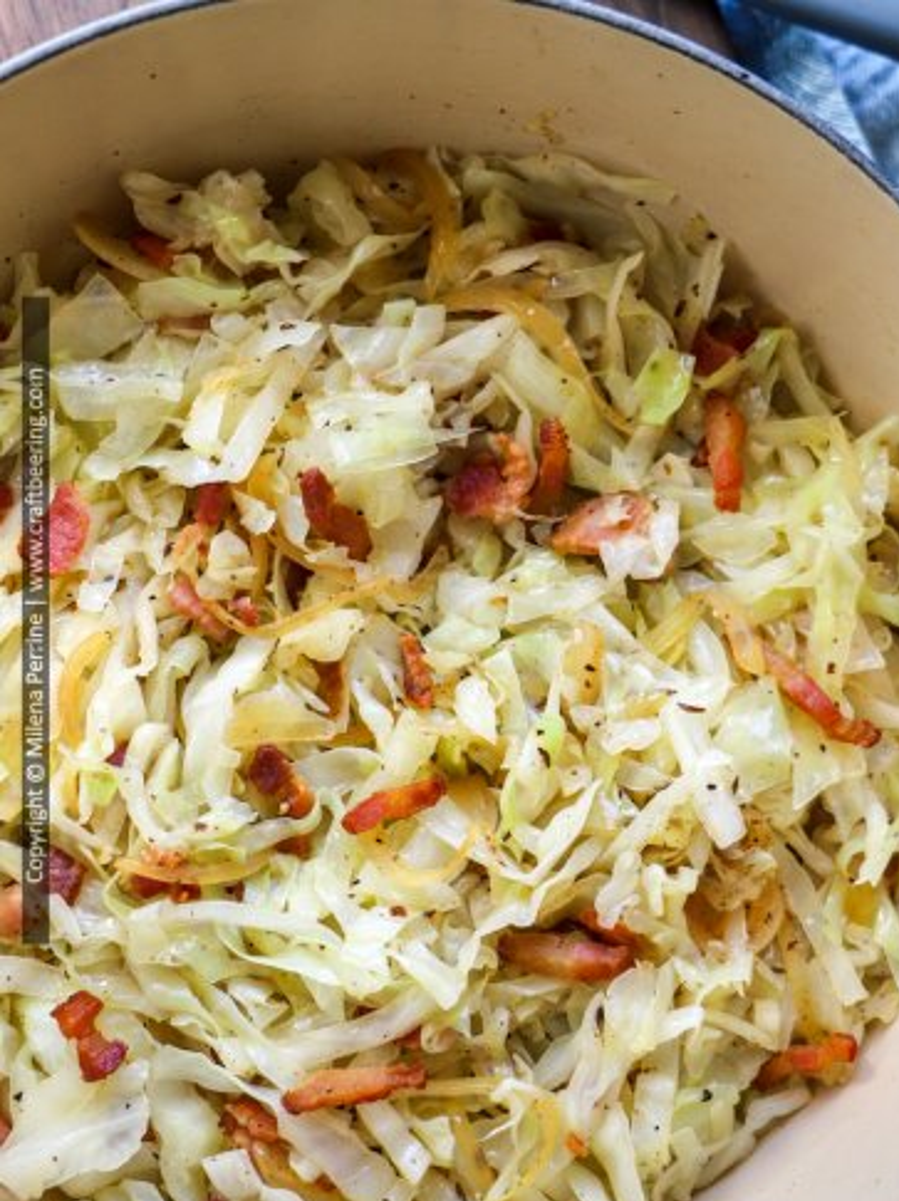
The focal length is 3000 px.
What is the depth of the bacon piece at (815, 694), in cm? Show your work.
Endpoints: (763, 652), (874, 743)
Physical size ≈ 2.8 cm
Apparent size = √((874 - 763)² + (743 - 652)²) = 144 px
Depth = focal length × physical size / apparent size = 3000 × 2.8 / 144 = 58.3 cm
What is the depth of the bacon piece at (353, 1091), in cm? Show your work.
Endpoints: (282, 1096), (424, 1078)
Physical size ≈ 2.7 cm
Apparent size = √((424 - 282)² + (1096 - 1078)²) = 143 px
Depth = focal length × physical size / apparent size = 3000 × 2.7 / 143 = 56.6 cm
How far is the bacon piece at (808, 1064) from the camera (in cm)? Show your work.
Endpoints: (763, 1065), (856, 1062)
Physical size ≈ 1.8 cm
Apparent size = √((856 - 763)² + (1065 - 1062)²) = 93 px
Depth = focal length × physical size / apparent size = 3000 × 1.8 / 93 = 58.1 cm
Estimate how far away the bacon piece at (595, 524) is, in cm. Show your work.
Endpoints: (554, 549), (648, 497)
Physical size ≈ 2.1 cm
Apparent size = √((648 - 554)² + (549 - 497)²) = 107 px
Depth = focal length × physical size / apparent size = 3000 × 2.1 / 107 = 58.9 cm
